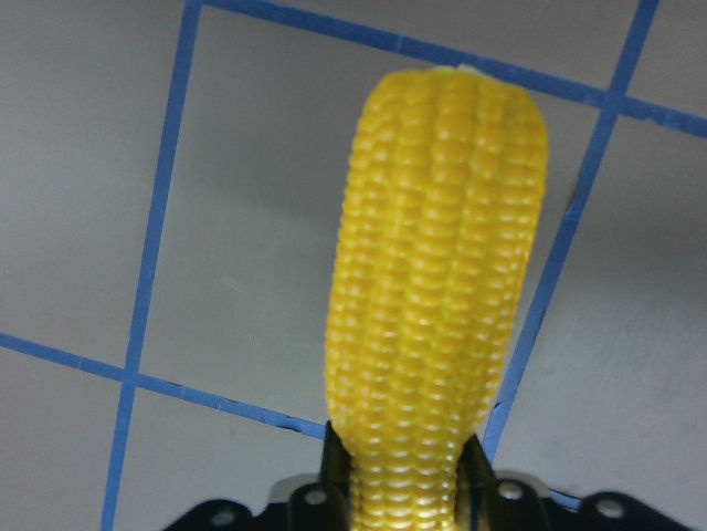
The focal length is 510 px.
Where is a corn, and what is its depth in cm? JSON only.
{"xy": [445, 188], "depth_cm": 11.5}
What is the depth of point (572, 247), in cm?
30.7
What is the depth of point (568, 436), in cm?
33.2
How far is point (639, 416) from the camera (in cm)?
32.5
